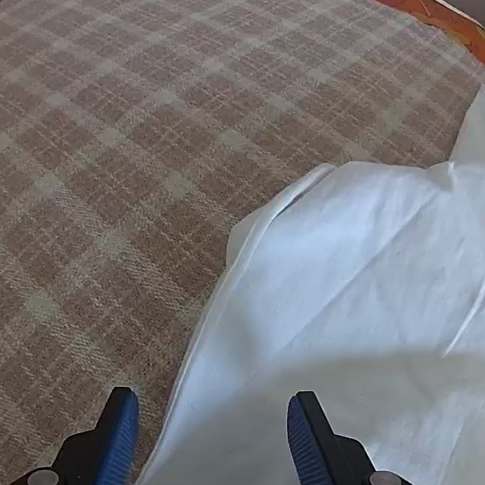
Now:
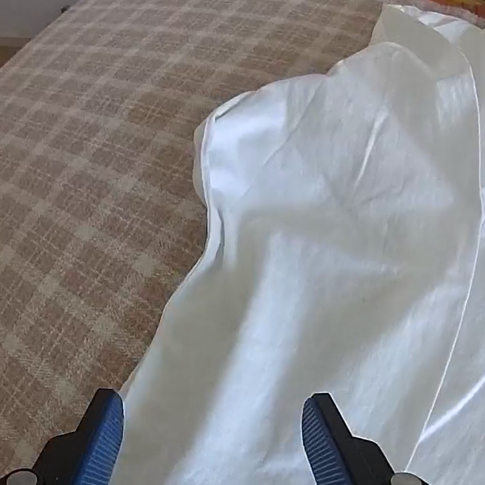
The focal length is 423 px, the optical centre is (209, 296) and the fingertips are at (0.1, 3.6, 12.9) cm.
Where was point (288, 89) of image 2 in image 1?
[383, 188]
